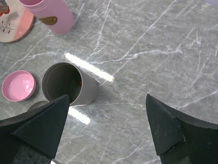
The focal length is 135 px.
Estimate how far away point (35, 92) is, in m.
0.48
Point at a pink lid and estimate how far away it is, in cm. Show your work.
Location: (18, 86)
Edge pixels: (18, 70), (18, 101)
Apparent span = 101 - 70 = 31 px
Physical span ~ 11.0 cm
Distance from the camera = focal length * physical span / apparent span = 135 * 11.0 / 31 = 47.9 cm
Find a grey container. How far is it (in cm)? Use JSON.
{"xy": [69, 86], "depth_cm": 46.1}
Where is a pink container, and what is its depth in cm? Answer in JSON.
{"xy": [55, 15], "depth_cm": 41.1}
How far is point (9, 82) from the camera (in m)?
0.48
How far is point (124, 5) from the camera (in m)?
0.49
